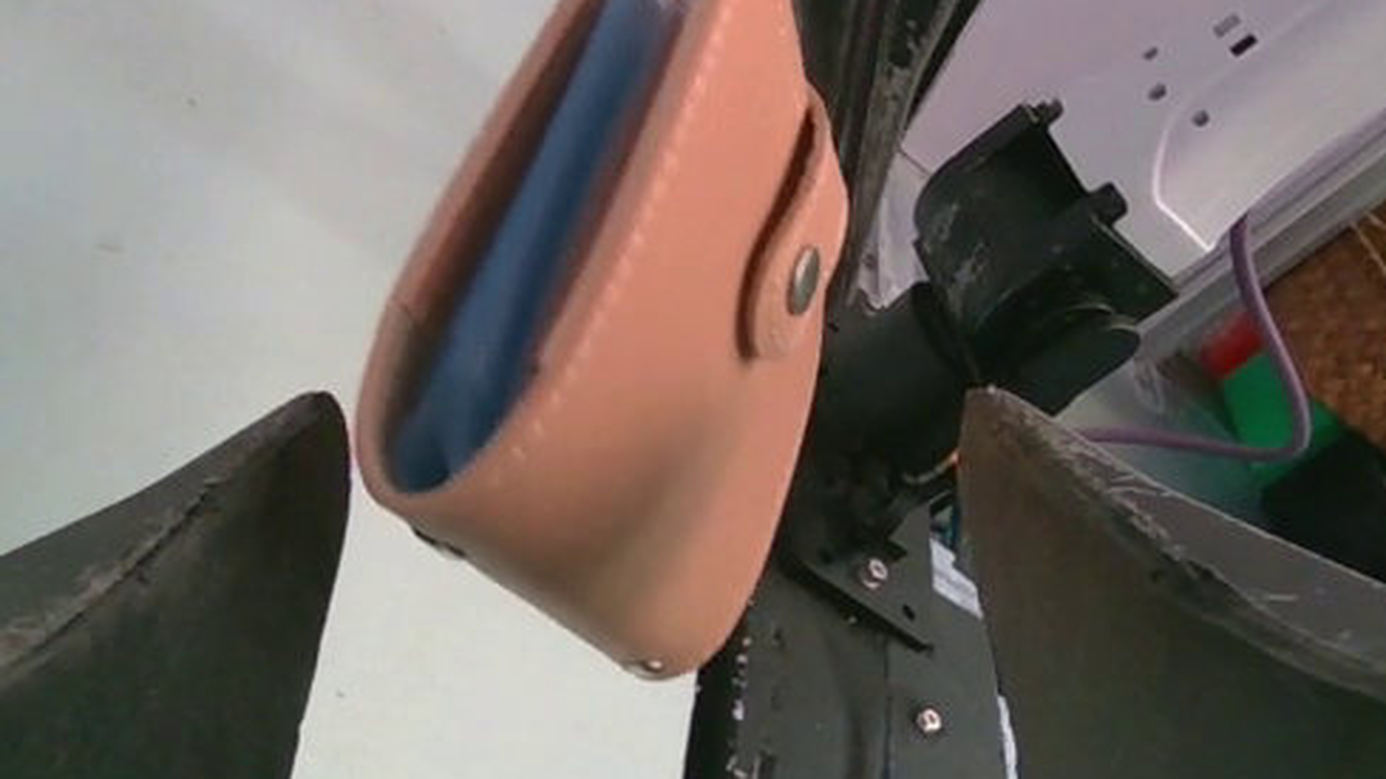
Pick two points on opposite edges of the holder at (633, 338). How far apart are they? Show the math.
Physical size ≈ 7.4 cm
Edges: (502, 581), (792, 1)
Size in pixels = √((792 - 502)² + (581 - 1)²) = 648 px
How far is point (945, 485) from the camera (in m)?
0.488
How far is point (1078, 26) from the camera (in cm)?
72.6
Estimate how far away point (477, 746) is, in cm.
30.5
